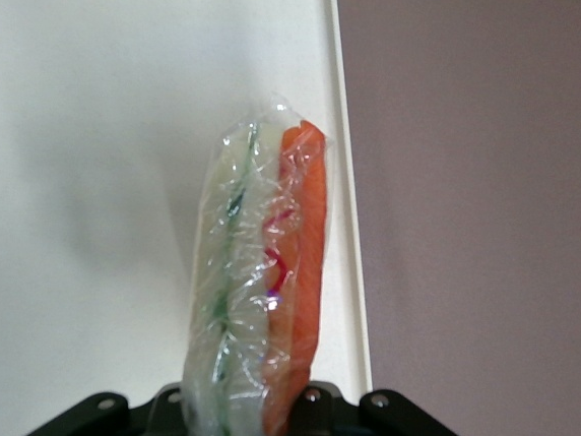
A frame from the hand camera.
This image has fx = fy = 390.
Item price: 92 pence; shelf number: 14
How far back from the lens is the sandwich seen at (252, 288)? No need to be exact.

around 120 mm

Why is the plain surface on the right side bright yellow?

It isn't yellow; it's a dull purplish grey.

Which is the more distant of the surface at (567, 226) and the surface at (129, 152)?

the surface at (567, 226)

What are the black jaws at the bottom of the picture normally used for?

They are used for gripping and holding objects.

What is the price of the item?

92 pence

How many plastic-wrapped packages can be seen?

Just one

